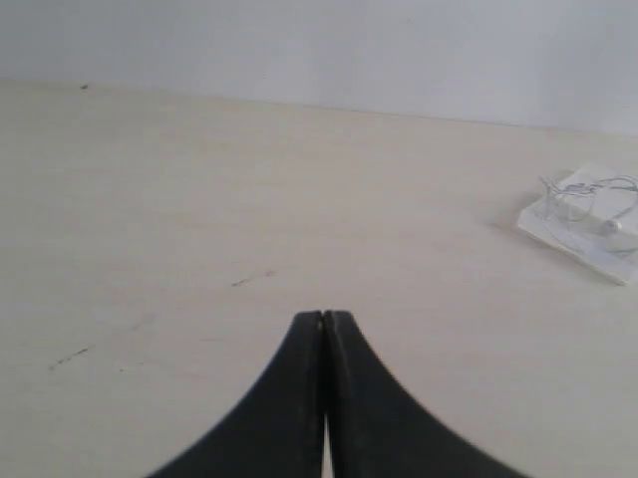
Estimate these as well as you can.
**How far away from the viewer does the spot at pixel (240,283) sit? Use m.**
0.377m

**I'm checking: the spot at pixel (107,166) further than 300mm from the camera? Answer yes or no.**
Yes

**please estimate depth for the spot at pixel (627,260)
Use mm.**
457mm

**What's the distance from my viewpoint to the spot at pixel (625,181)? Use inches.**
23.2in

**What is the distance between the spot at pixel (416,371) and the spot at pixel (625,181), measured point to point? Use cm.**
42.5cm

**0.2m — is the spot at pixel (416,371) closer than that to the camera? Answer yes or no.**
No

